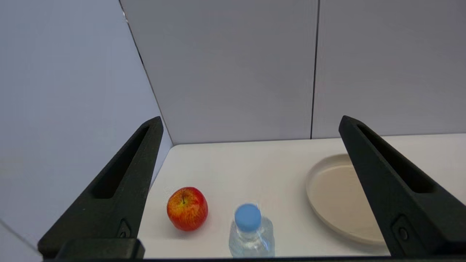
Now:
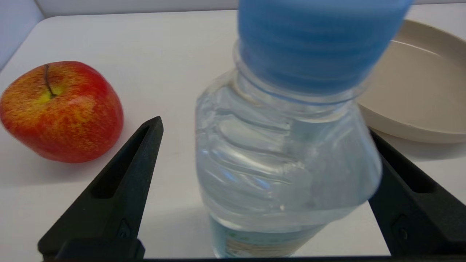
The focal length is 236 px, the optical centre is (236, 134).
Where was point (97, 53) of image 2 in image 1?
[197, 169]
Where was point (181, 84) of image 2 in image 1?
[236, 192]
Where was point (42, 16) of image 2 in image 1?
[172, 144]
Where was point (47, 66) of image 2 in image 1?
[183, 189]
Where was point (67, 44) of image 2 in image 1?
[183, 163]
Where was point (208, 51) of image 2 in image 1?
[254, 170]
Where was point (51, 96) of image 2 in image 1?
[183, 203]
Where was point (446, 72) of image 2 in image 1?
hidden
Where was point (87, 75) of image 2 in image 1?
[197, 195]
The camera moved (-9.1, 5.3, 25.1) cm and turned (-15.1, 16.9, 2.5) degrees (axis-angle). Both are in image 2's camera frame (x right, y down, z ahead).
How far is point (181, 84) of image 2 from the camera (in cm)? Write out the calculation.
Same point in image 1: (236, 192)
Lens distortion: small
Without the rotation = (236, 192) rotated by (15.1, -16.9, -2.5) degrees = (166, 131)
Parallax in y = 131 - 84 = 47 px
Pixels from centre = 131 - 134 = -3 px
Depth = (focal length × move down - pixels from centre × move ahead) / parallax = (236 × 5.3 - (-3) × 25.1) / 47 = (1250.8 - (-75.3)) / 47 = 1326.1 / 47 = 28.2 cm
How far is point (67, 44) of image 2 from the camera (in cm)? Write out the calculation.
Same point in image 1: (183, 163)
Lens distortion: small
Without the rotation = (183, 163) rotated by (15.1, -16.9, -2.5) degrees = (102, 104)
Parallax in y = 104 - 44 = 60 px
Pixels from centre = 104 - 134 = -30 px
Depth = (focal length × move down - pixels from centre × move ahead) / parallax = (236 × 5.3 - (-30) × 25.1) / 60 = (1250.8 - (-753)) / 60 = 2003.8 / 60 = 33.4 cm
